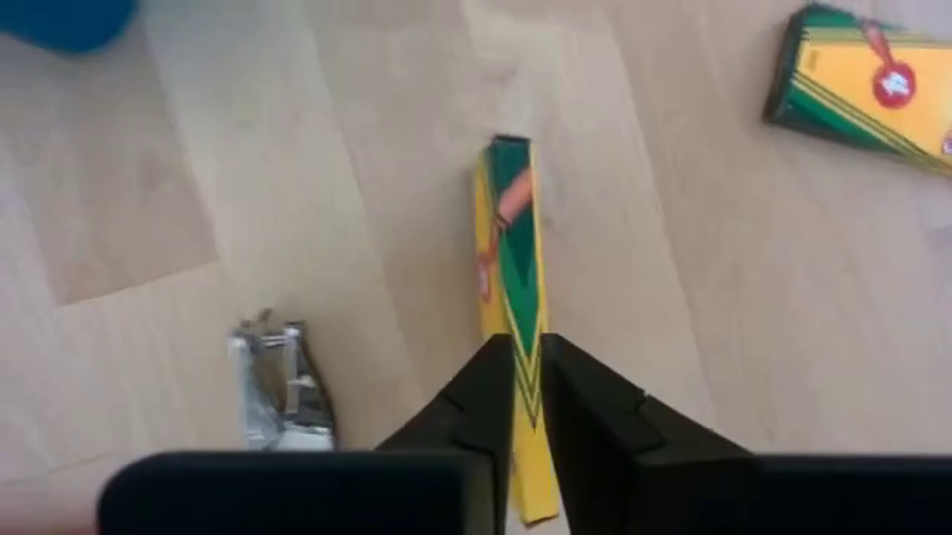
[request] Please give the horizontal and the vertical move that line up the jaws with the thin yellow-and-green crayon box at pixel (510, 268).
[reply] Left 0.3 centimetres; up 1.6 centimetres
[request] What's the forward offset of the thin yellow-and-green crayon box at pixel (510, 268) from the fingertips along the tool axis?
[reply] 1.0 centimetres
